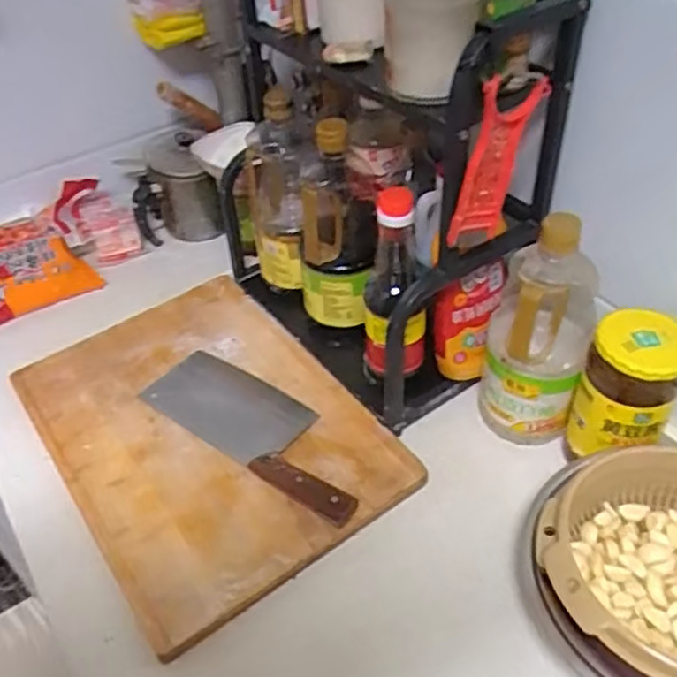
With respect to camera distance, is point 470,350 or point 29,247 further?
point 29,247

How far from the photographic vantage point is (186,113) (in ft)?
3.364

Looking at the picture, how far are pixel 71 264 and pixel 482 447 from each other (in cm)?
62.1

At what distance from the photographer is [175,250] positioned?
109.0 centimetres

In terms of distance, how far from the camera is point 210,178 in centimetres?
100.9

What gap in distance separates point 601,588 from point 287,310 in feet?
1.721

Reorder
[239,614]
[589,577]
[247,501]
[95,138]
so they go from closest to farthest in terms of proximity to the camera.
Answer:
[589,577]
[239,614]
[247,501]
[95,138]

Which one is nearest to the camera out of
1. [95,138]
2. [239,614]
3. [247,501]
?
[239,614]

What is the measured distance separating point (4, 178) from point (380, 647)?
2.591ft

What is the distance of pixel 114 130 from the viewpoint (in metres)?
1.018

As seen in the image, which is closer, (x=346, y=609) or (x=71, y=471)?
(x=346, y=609)

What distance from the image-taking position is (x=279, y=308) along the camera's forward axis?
950 millimetres

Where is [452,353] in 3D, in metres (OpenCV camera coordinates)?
(0.126, 0.016, 0.777)

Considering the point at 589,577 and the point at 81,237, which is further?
the point at 81,237

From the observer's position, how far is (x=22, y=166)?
0.980 m

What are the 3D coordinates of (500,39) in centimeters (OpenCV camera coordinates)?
(12.6, -23.2, 54.2)

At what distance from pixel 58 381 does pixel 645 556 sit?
66.5cm

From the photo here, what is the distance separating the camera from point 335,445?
751mm

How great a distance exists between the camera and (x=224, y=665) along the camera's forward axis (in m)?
0.629

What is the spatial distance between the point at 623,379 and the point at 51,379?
64.4cm

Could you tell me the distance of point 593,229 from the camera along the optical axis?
71.3 cm

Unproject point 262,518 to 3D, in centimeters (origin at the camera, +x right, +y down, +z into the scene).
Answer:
(-7.6, 17.9, 69.6)

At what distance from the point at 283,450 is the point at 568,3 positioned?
19.55 inches
